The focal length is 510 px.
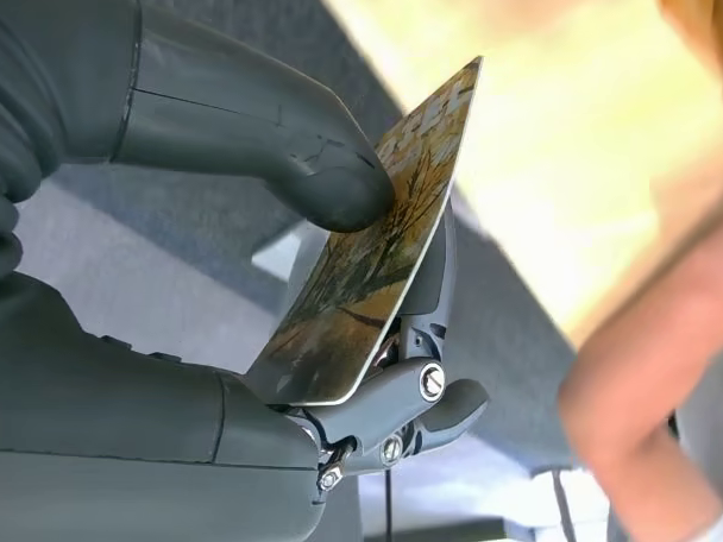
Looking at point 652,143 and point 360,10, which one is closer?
point 360,10

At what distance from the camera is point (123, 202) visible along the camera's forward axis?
1.420 metres

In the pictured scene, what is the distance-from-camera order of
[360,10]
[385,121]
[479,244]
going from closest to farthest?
[360,10], [385,121], [479,244]

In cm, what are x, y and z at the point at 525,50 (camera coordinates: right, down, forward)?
(7.7, -10.4, 23.9)

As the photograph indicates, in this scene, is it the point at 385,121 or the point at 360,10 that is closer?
the point at 360,10

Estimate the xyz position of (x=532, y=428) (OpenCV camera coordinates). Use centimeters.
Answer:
(97.2, 89.6, 287.9)

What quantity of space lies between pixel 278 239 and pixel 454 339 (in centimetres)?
90.3

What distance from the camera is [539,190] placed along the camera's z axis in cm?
31.1

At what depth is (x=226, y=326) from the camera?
6.424ft

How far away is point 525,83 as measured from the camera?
0.253 metres

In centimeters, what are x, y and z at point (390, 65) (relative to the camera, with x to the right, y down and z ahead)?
(1.4, -9.8, 24.5)

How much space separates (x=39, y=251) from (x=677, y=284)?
172.4cm

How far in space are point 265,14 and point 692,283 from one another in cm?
93.4

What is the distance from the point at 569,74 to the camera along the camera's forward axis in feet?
0.819

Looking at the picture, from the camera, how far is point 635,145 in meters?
0.285

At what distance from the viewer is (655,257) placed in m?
0.363

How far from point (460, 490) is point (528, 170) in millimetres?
4092

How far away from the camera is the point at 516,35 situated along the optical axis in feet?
0.764

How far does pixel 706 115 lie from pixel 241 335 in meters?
1.894

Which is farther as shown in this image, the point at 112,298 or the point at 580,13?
the point at 112,298

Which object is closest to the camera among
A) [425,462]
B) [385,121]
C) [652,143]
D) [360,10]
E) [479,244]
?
[360,10]

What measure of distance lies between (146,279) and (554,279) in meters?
1.576

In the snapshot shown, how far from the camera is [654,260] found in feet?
1.203
